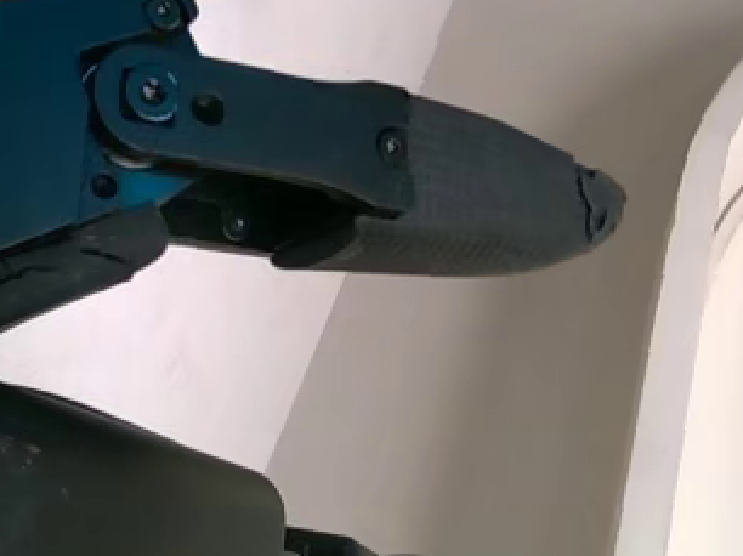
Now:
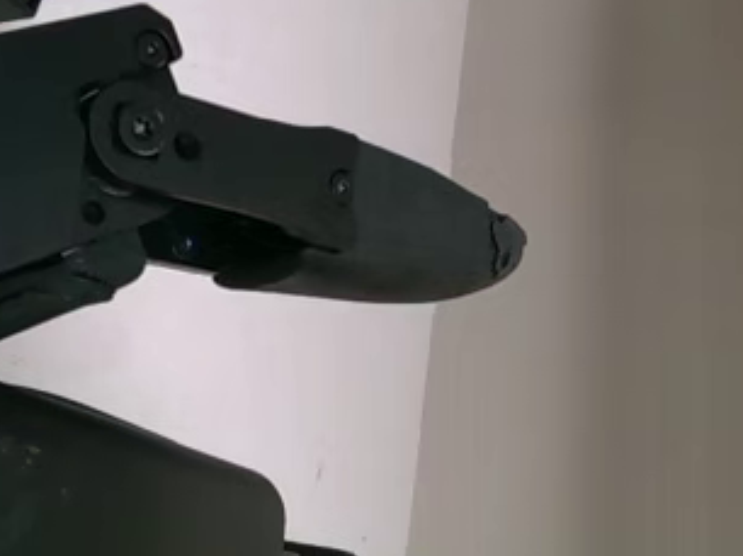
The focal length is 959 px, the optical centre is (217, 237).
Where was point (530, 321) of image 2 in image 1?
[370, 464]
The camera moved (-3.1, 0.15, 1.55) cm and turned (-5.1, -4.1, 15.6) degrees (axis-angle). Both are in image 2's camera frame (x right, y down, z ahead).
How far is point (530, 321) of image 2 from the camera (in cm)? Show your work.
Same point in image 1: (370, 464)
Lens distortion: small
Without the rotation = (370, 464) rotated by (5.1, 4.1, -15.6) degrees = (482, 321)
Disparity in x = 482 - 530 = -48 px
Pixels from centre = 482 - 217 = 265 px
Depth = (focal length * move right - pixels from centre * move ahead) / disparity = (959 * (-3.1) - 265 * 1.55) / (-48) = (-2972.9 - 410.75) / (-48) = -3383.65 / (-48) = 70.5 cm
